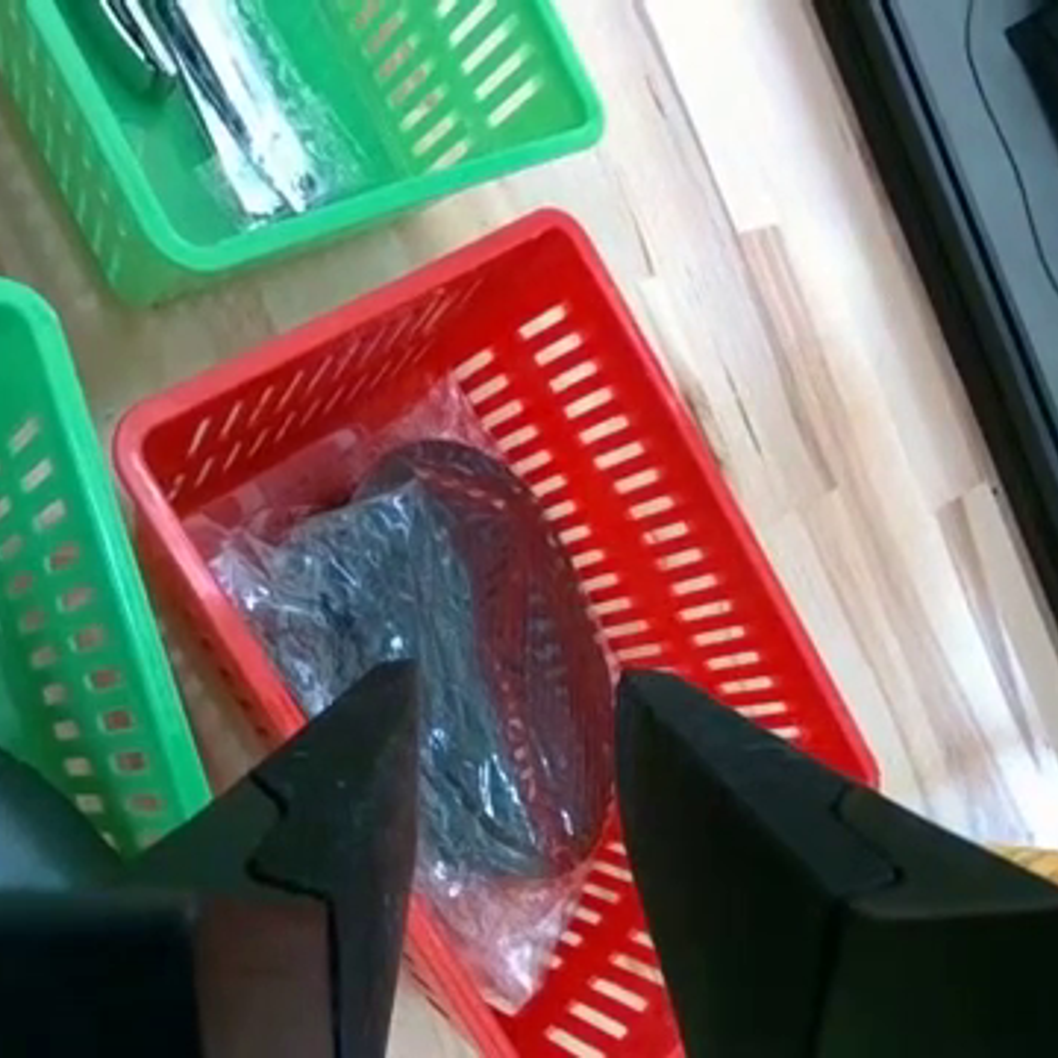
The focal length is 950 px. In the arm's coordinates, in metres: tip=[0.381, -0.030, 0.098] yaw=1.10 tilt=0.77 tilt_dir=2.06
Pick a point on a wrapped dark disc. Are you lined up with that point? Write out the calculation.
Wrapped dark disc: pixel (427, 630)
Going straight down, the gripper lands at: (228, 733)
Gap right in the image ≈ 0.025 m
Gap up in the image ≈ 0.019 m
Image right, in the arm's axes = (cos(yaw), sin(yaw)) = (cos(1.10), sin(1.10)) = (0.454, 0.891)
Image up, in the arm's axes = (-sin(yaw), cos(yaw)) = (-0.891, 0.454)
Move = gap right · image right + gap up · image up = 0.025 · (0.454, 0.891) + 0.019 · (-0.891, 0.454) = (-0.006, 0.031) m
New position = tip + move = (0.381, -0.030) + (-0.006, 0.031) = (0.375, 0.001) m
Distance to move = √((-0.006)² + 0.031²) = 0.032 m
Lined up (within 0.02 m)? 0.032 ≥ 0.02, so no
